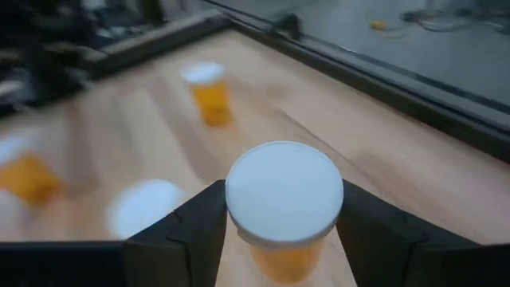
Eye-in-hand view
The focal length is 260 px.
**Question:** How far are you from the bottle at [284, 202]? Measure from the fingertips. Answer in m. A rough figure will do.
**Answer:** About 0.02 metres.

